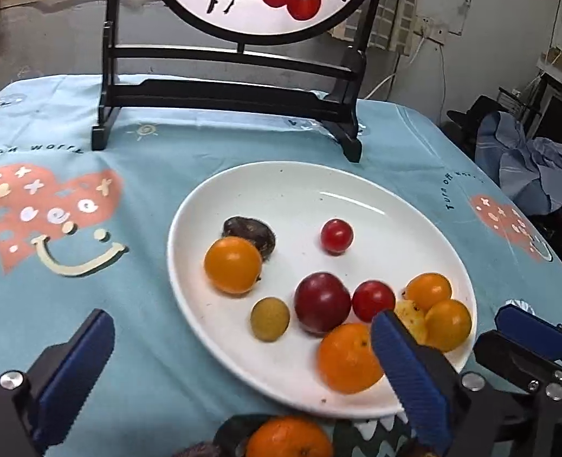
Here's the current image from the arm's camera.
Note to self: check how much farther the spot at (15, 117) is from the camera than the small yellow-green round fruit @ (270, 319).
About 0.144m.
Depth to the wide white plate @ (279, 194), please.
About 0.329m.
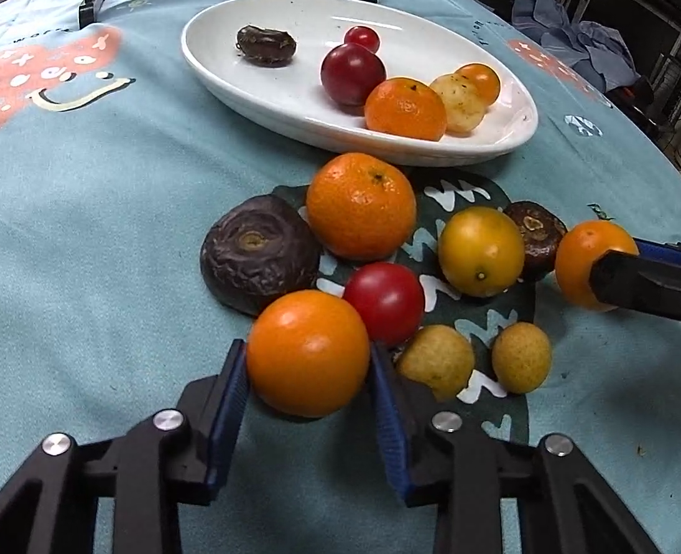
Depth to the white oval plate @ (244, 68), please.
About 0.228m.
